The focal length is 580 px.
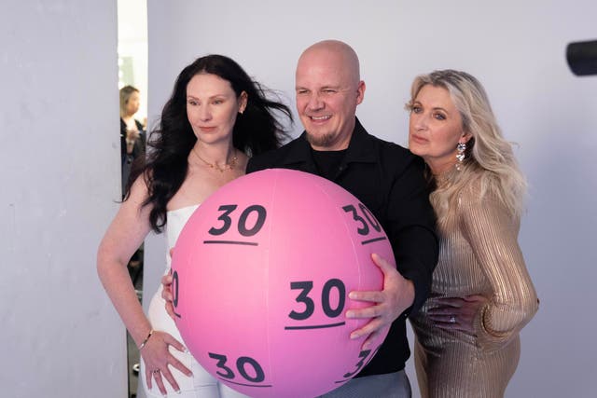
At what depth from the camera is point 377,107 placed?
2.76m

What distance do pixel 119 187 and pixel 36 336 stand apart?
78cm

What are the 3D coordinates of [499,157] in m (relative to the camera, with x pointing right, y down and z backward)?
(0.61, -0.12, -1.75)

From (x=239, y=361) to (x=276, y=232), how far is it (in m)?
0.28

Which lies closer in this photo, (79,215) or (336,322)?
(336,322)

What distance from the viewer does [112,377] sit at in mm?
2934

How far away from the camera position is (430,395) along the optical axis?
1.83 meters

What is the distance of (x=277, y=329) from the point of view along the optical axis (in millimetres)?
1148

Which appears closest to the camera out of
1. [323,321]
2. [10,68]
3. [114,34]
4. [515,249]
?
[323,321]

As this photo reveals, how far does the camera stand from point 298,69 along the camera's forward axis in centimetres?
171

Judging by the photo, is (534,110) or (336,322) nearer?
(336,322)

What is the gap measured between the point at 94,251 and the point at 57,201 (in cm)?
33

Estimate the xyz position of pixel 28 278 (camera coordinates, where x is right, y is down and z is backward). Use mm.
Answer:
(-1125, 330, -2418)

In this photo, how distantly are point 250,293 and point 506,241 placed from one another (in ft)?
2.52

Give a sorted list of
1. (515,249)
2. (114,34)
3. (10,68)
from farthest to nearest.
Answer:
(114,34)
(10,68)
(515,249)

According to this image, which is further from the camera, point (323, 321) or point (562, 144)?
point (562, 144)

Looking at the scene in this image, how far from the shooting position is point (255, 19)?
9.49 ft

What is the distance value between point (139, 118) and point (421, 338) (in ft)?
15.6

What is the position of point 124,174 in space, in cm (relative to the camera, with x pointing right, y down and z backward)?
(-121, -17, -405)

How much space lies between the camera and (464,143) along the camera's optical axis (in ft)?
5.87

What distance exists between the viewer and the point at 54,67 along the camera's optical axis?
244 cm

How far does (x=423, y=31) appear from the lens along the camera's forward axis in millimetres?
2641

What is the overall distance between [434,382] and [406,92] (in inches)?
54.8
